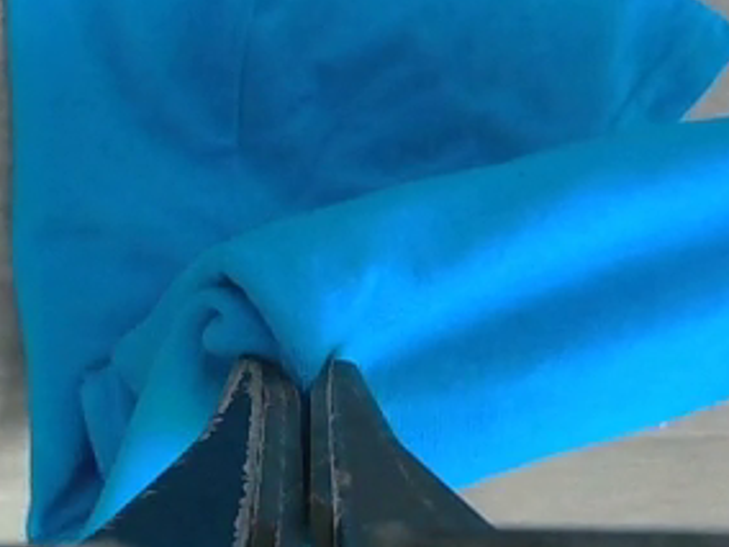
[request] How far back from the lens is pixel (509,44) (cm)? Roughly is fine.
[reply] 29 centimetres
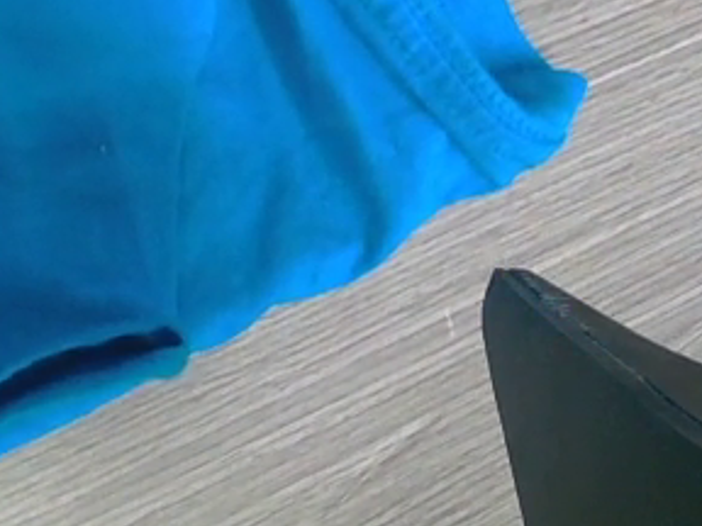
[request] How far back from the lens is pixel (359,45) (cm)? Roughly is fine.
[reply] 17 centimetres
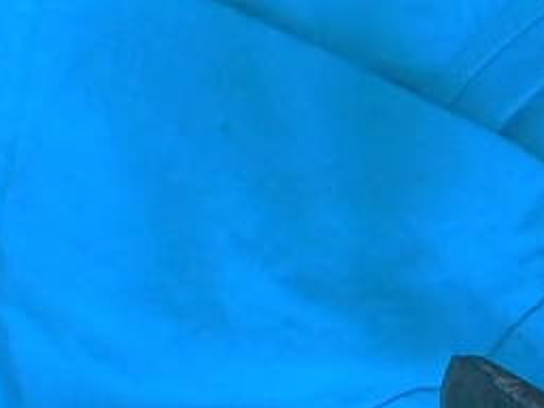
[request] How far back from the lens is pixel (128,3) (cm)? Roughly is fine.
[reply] 24 centimetres
